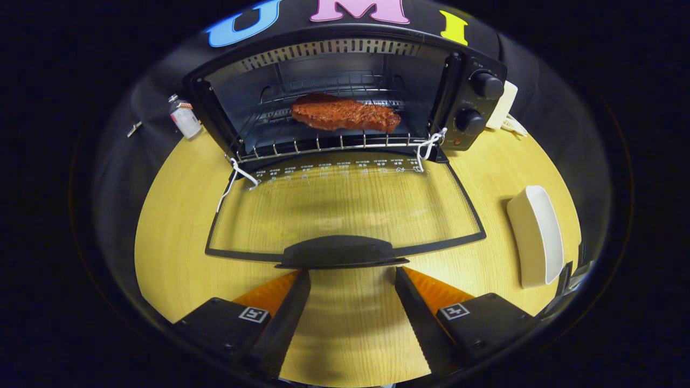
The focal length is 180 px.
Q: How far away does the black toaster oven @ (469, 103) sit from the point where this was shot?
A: About 0.128 m from the camera.
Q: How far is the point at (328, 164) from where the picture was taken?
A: It's about 0.216 m away.
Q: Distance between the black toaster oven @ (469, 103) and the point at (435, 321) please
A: Straight line: 0.220 m.
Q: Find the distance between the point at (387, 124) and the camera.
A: 0.139 m from the camera.
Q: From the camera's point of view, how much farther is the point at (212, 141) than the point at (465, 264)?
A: Something like 0.118 m.
